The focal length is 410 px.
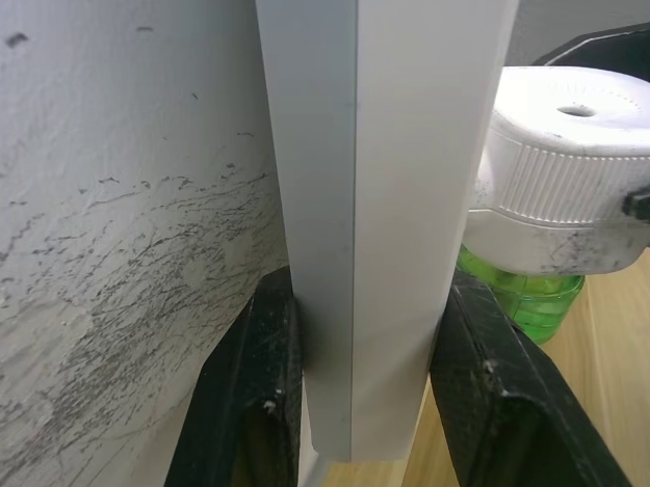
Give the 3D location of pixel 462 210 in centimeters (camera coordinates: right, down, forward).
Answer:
(2.1, -0.5, 6.2)

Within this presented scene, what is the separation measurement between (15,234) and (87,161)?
0.63 inches

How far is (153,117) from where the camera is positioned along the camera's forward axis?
0.255 feet

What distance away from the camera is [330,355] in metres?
0.080

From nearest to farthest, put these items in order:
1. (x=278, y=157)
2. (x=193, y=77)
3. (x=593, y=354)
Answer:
(x=278, y=157), (x=193, y=77), (x=593, y=354)

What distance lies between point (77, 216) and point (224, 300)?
5.6cm

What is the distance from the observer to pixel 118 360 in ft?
0.293

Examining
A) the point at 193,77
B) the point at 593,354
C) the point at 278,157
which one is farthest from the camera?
the point at 593,354

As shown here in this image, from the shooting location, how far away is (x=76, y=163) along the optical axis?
0.220ft

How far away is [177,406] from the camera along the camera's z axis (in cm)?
11.5

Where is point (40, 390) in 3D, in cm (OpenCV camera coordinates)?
(-5.2, 2.7, 7.4)

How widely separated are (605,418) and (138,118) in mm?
398

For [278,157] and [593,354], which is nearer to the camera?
[278,157]

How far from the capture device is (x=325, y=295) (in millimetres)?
72

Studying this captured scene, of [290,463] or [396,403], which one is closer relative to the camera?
[290,463]

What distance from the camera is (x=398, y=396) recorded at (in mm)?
86

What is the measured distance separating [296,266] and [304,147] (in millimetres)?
21

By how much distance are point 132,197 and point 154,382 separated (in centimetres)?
5.1

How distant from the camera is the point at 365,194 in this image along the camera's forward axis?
6.1cm

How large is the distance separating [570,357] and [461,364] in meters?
0.377

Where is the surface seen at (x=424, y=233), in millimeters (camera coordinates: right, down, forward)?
(15, -2, 63)

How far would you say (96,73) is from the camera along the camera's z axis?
66 mm

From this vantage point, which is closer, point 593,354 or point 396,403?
point 396,403
